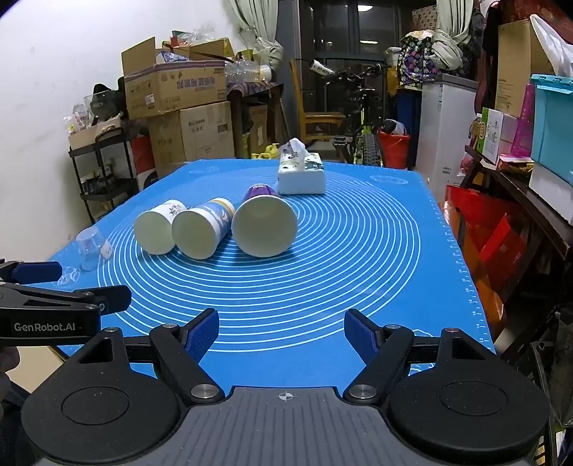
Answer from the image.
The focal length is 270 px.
what is distance of the surface at [123, 60] to the camera
A: 17.8 centimeters
B: 81.2 centimeters
C: 38.0 centimeters
Answer:
B
what is distance of the surface at [377, 179] to the camera
A: 58.3 centimeters
B: 105.7 centimeters
Answer:
A
what is distance of the surface at [466, 286] to the camera
A: 19.4 centimeters
B: 13.6 centimeters
C: 27.7 centimeters
Answer:
C
what is distance of the surface at [308, 271] to the camera
A: 9.5 centimeters
B: 17.4 centimeters
C: 31.9 centimeters
D: 5.2 centimeters
Answer:
C
what is distance of the surface at [154, 281] to the camera
A: 31.0 centimeters
B: 6.4 centimeters
C: 14.1 centimeters
D: 68.1 centimeters
Answer:
A
what is distance of the surface at [232, 33] to the camera
A: 159.4 centimeters
B: 324.0 centimeters
C: 658.5 centimeters
Answer:
A
What is the true 3D distance from the surface at [154, 281] to the surface at [308, 271]?
A: 19.5 centimeters
B: 9.7 centimeters
Answer:
A
how far the surface at [377, 179] from the surface at [123, 60]
A: 492.8 centimeters
B: 244.9 centimeters
C: 121.7 centimeters
D: 60.5 centimeters
Answer:
C
